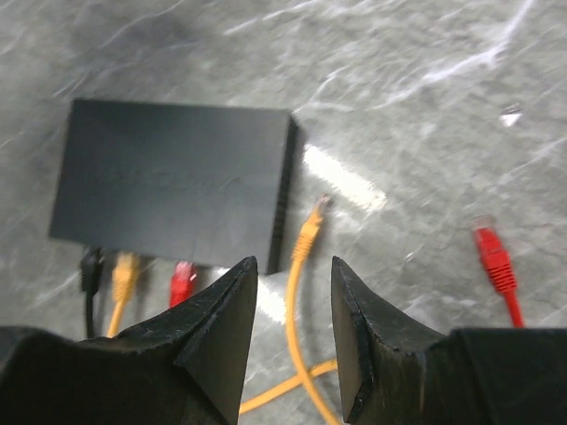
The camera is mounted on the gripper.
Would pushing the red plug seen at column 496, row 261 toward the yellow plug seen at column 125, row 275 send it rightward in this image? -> no
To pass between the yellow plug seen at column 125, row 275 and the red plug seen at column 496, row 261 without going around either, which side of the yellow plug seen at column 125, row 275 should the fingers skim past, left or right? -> right
